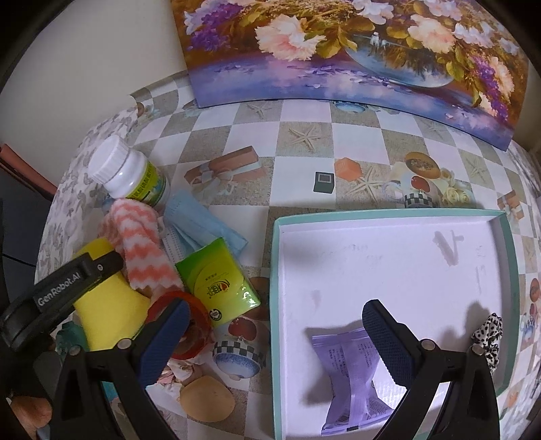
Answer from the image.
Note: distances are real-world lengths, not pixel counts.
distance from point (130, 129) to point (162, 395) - 46 centimetres.
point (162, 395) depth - 16 centimetres.
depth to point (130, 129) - 31 centimetres.
